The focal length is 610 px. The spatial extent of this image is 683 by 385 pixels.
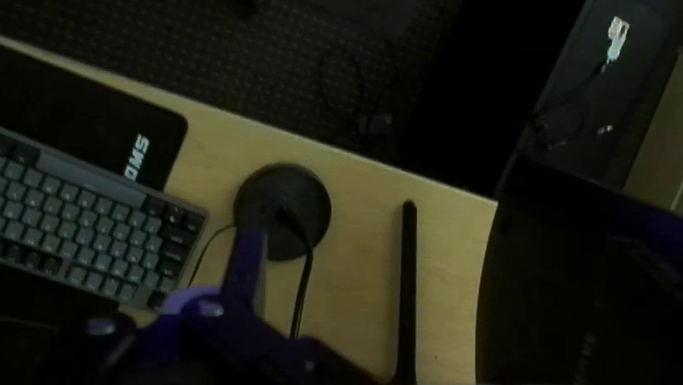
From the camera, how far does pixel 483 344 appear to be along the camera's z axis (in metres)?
0.76

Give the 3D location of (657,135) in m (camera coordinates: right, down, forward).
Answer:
(0.930, -0.169, 1.834)

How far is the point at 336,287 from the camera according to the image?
0.82m

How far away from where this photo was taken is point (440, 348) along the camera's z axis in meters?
0.91

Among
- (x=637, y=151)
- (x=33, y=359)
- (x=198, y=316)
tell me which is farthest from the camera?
(x=637, y=151)

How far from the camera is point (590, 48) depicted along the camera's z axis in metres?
1.22

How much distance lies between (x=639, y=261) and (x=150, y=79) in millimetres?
1403

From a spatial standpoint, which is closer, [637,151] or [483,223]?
[483,223]

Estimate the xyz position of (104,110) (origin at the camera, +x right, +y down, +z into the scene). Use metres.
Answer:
(-0.260, -0.089, 0.664)

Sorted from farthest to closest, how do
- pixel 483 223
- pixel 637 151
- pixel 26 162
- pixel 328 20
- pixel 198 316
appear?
pixel 637 151, pixel 328 20, pixel 483 223, pixel 26 162, pixel 198 316

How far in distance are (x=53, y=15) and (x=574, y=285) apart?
3.999 feet

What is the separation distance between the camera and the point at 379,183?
0.80 metres

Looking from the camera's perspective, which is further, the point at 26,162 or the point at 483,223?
the point at 483,223

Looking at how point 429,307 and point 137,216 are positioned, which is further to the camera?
point 429,307

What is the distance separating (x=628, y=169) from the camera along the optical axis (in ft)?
6.11

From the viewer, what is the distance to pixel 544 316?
59.6 cm

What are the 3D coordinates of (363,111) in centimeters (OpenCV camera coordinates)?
(5.6, -21.1, 159.9)

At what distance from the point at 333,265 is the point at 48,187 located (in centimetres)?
35.9

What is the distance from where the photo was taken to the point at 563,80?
4.014ft

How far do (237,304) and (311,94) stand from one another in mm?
1453

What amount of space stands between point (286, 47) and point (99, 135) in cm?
87.9

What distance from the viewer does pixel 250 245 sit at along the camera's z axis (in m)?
0.14

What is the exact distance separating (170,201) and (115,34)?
0.83 metres
